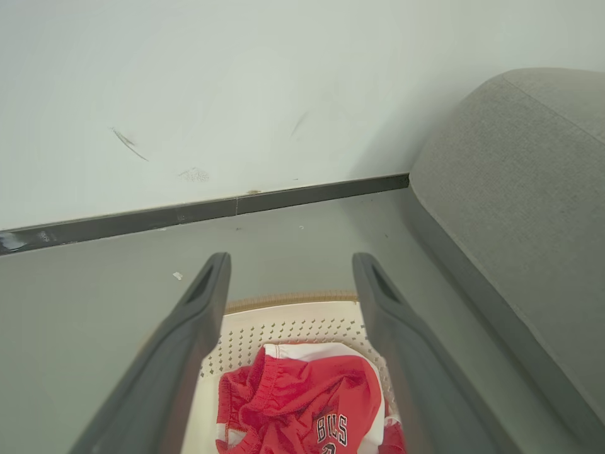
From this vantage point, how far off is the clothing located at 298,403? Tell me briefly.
The camera is 33.0 cm from the clothing located at 298,403.
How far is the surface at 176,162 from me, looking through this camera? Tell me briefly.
Roughly 45.0 cm from the viewpoint.
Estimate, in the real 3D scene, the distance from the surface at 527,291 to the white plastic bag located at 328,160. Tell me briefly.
No white plastic bag in view, so I can't say.
